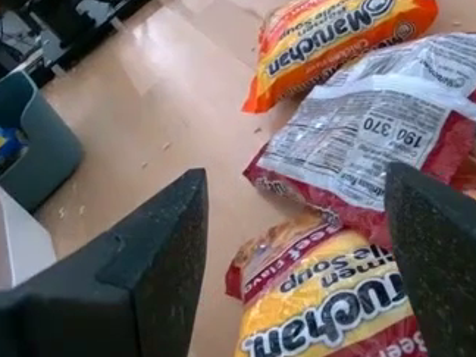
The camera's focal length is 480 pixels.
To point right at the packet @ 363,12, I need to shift 62 mm right and 6 mm up.
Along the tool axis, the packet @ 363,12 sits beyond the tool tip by 214 mm.
